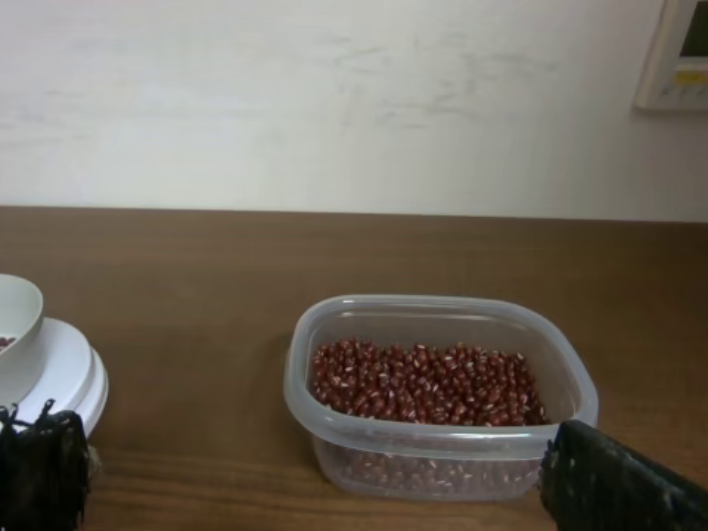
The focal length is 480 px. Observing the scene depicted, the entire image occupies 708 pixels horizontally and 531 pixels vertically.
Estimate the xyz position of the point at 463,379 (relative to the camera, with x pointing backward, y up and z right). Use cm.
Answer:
(-29.9, -7.0, 6.7)

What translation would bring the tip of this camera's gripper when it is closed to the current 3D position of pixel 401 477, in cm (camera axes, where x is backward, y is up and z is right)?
(-15.6, -7.5, 3.1)

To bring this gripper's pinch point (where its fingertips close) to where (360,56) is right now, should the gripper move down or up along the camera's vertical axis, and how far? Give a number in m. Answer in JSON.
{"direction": "up", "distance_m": 0.270}

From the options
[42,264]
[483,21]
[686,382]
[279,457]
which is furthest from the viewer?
[483,21]

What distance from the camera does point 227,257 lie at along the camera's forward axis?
1.684 feet

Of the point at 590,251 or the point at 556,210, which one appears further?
the point at 556,210

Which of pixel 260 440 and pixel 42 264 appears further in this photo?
pixel 42 264

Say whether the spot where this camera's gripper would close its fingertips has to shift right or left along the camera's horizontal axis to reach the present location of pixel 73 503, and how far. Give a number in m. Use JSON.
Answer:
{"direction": "left", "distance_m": 0.046}

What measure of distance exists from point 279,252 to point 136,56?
283mm

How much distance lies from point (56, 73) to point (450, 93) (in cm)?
46.4

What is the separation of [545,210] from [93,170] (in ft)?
1.917

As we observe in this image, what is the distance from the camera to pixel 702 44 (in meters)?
0.526

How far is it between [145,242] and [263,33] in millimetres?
271

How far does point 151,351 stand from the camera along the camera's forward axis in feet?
1.223

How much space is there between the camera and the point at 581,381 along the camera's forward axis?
0.839 ft

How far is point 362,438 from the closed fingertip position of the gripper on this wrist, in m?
0.137

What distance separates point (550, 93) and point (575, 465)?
0.558 metres

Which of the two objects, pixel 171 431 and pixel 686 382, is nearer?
pixel 171 431

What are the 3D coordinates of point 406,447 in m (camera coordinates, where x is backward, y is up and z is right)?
(-0.223, -0.084, 0.024)

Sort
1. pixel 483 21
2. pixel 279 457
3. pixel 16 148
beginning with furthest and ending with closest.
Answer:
pixel 16 148, pixel 483 21, pixel 279 457

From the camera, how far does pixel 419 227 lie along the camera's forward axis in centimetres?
59.5

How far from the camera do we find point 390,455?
0.734 feet

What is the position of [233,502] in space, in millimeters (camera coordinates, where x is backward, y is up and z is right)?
(-264, -133, -68)

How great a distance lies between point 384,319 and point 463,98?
1.153 feet

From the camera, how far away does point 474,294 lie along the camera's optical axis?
46.7 centimetres

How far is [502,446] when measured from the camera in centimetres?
22.4

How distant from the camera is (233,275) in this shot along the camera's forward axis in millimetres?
479
